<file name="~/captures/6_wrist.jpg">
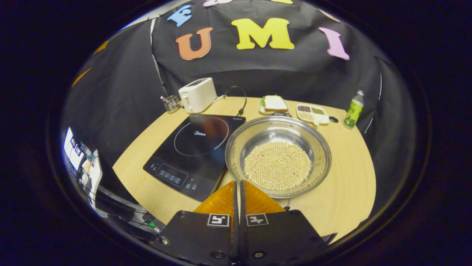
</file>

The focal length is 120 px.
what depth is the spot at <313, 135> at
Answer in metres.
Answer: 0.309 meters
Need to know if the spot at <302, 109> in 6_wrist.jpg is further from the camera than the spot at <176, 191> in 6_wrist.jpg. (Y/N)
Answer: Y
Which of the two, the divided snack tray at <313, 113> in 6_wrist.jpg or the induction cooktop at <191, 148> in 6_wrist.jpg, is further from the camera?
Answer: The divided snack tray
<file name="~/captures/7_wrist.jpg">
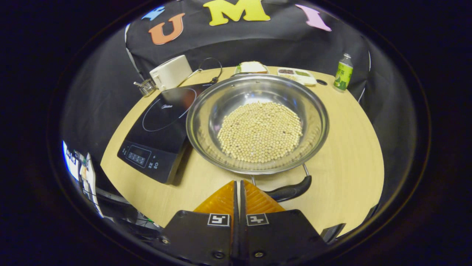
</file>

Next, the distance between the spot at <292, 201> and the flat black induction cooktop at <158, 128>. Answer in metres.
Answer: 0.338 meters
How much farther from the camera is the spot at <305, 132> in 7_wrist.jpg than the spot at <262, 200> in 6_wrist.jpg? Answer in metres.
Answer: 0.116 meters
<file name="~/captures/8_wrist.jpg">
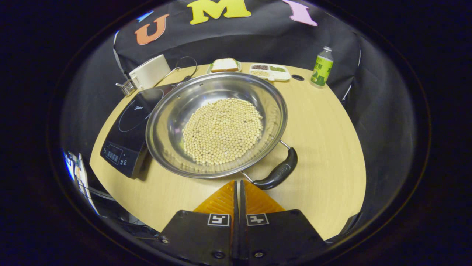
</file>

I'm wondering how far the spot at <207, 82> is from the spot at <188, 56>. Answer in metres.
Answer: 0.563 meters
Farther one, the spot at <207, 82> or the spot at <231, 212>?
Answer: The spot at <207, 82>
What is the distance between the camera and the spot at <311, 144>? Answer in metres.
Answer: 0.230 meters
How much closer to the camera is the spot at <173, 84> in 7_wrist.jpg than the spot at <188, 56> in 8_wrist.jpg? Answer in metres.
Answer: 0.077 meters
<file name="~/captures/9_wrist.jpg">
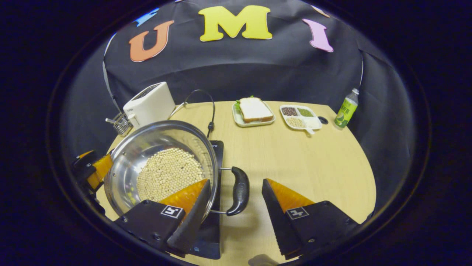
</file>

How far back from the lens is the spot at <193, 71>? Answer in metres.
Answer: 0.493 meters
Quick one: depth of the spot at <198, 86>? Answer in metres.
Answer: 0.561 meters
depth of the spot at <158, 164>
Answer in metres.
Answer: 0.231 meters
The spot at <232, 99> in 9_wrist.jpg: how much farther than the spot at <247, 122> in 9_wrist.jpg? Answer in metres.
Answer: 0.235 meters
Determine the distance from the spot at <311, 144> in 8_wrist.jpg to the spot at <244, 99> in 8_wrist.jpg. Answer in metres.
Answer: 0.198 meters
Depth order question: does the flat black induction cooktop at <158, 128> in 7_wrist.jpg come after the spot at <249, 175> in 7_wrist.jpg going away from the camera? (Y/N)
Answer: Y
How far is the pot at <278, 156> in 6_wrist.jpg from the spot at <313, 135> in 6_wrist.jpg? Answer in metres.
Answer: 0.134 meters
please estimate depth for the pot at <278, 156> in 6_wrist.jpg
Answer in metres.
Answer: 0.320 meters
